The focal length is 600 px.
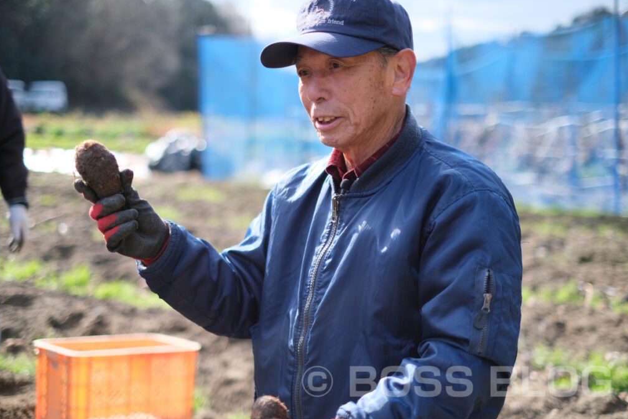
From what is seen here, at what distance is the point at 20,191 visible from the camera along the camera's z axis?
138 inches

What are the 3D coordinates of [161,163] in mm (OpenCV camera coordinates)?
(-3827, -1151, 15188)

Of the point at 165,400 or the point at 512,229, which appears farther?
the point at 165,400

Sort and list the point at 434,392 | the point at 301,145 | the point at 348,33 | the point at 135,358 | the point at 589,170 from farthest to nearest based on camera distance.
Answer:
1. the point at 301,145
2. the point at 589,170
3. the point at 135,358
4. the point at 348,33
5. the point at 434,392

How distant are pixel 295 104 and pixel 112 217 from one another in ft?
31.1

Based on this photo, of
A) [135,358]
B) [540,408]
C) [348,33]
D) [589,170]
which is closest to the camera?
[348,33]

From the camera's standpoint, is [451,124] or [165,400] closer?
[165,400]

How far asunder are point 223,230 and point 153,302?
2.44 meters

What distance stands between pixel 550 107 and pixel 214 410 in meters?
6.93

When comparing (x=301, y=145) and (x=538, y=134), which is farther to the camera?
(x=301, y=145)

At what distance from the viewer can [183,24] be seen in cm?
2616

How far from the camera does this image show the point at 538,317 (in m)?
4.57

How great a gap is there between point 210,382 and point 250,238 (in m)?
1.89

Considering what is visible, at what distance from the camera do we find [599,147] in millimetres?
8000

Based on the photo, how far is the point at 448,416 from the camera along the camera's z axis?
145 centimetres

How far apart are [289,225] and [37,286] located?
378 centimetres

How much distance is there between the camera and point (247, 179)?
38.5 feet

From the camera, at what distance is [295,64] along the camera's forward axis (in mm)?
1932

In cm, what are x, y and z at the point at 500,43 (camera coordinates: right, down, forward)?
(280, -248, 904)

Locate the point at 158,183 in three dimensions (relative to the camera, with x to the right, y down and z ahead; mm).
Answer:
(-2921, -486, 11360)

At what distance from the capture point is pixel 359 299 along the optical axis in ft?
5.52

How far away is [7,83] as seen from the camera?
132 inches

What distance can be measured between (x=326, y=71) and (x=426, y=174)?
1.41 feet
